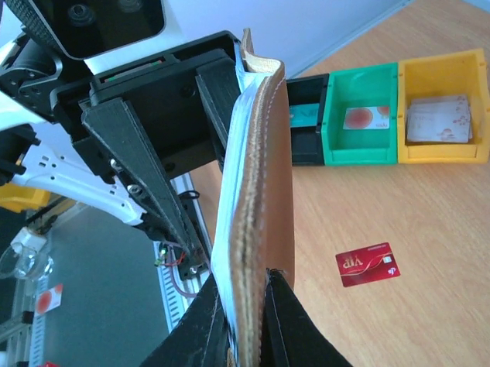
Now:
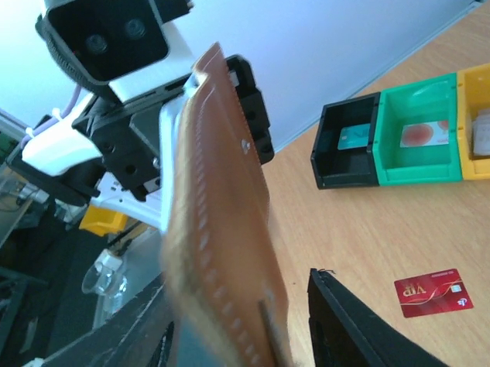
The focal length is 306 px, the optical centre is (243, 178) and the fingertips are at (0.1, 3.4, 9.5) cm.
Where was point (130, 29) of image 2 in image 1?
[124, 0]
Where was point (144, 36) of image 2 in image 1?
[140, 9]
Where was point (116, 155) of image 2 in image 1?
[91, 140]
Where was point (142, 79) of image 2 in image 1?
[122, 53]
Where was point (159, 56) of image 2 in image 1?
[152, 33]
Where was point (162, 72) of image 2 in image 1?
[145, 47]
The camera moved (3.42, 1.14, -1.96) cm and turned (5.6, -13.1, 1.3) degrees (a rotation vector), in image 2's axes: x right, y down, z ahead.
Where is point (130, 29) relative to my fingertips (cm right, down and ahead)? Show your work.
Match in image 1: (124, 0)
Lens distortion: small
Without the rotation = (124, 0) rotated by (-5.6, 13.1, -1.3) degrees = (200, 49)
Parallax in x = 200 - 130 = 70 px
Pixels from centre = 200 - 243 = -43 px
Depth = (focal length * move right - pixels from centre * move ahead) / parallax = (306 * 3.42 - (-43) * (-1.96)) / 70 = (1046.52 - 84.28) / 70 = 962.24 / 70 = 13.7 cm
Right of the camera ~ -5.2 cm
Down from the camera ~ -6.8 cm
From the fingertips = (right, down, depth) - fingertips = (-5.2, -6.8, 13.7) - (0.1, 3.4, 9.5) = (-5.3, -10.2, 4.2) cm
Between the fingers? no
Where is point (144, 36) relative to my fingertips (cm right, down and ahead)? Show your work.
Match in image 1: (140, 9)
Lens distortion: small
Without the rotation = (140, 9) rotated by (-5.6, 13.1, -1.3) degrees = (213, 54)
Parallax in x = 213 - 144 = 69 px
Pixels from centre = 213 - 243 = -30 px
Depth = (focal length * move right - pixels from centre * move ahead) / parallax = (306 * 3.42 - (-30) * (-1.96)) / 69 = (1046.52 - 58.8) / 69 = 987.72 / 69 = 14.3 cm
Right of the camera = (x - centre x) * depth / focal length = (144 - 243) * 14.3 / 306 = -4.6 cm
Down from the camera = (y - centre y) * depth / focal length = (36 - 178) * 14.3 / 306 = -6.6 cm
From the fingertips = (right, down, depth) - fingertips = (-4.6, -6.6, 14.3) - (0.1, 3.4, 9.5) = (-4.7, -10.0, 4.8) cm
Between the fingers? no
